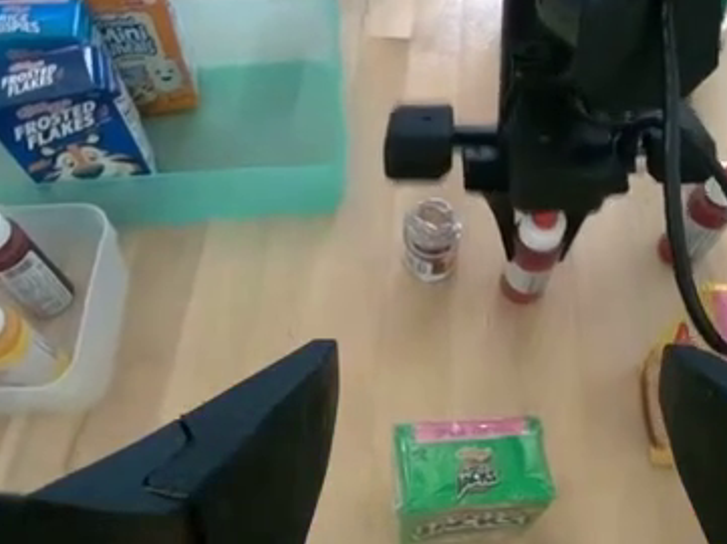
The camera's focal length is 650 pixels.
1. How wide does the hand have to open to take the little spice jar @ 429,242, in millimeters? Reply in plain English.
For the little spice jar @ 429,242, the width is 39 millimeters.
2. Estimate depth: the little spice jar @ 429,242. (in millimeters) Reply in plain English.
In camera coordinates, the little spice jar @ 429,242 has a depth of 444 millimeters.
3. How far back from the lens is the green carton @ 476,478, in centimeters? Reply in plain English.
The camera is separated from the green carton @ 476,478 by 29.5 centimeters.
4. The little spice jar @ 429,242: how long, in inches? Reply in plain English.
At full length, the little spice jar @ 429,242 measures close to 2.4 inches.
